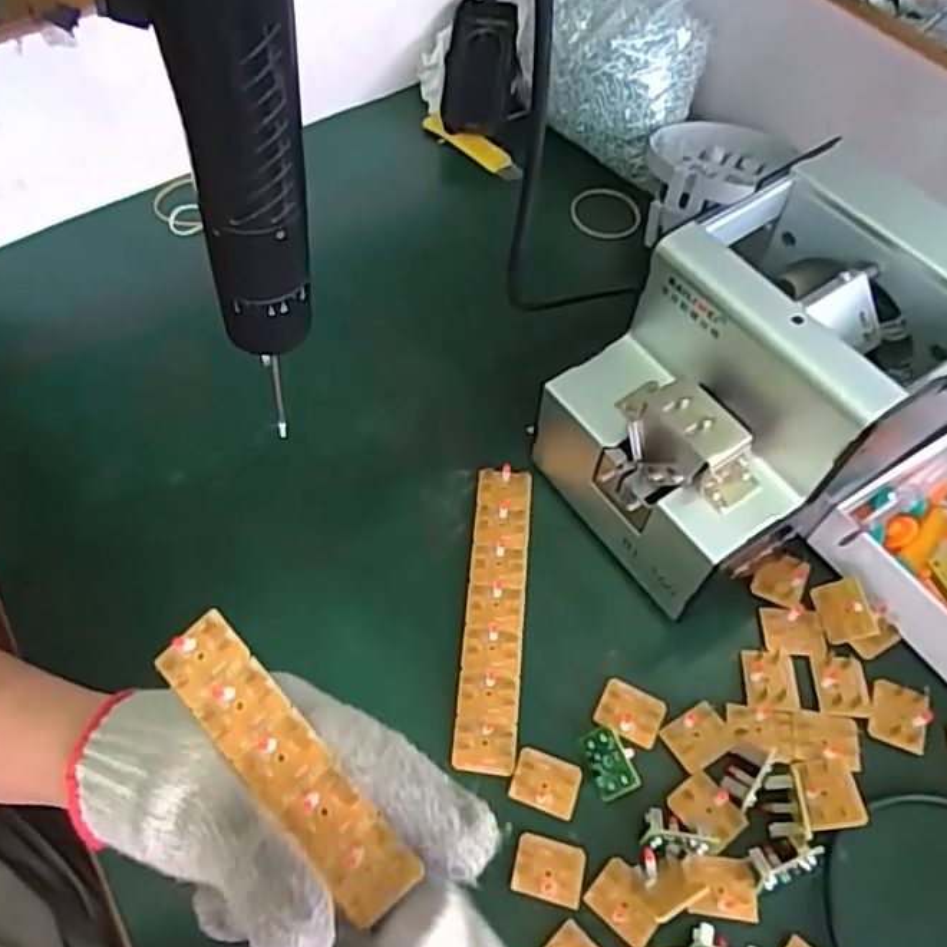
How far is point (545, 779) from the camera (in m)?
0.37
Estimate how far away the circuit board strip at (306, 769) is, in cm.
28.6
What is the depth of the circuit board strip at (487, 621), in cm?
42.2
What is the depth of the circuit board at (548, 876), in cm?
35.8
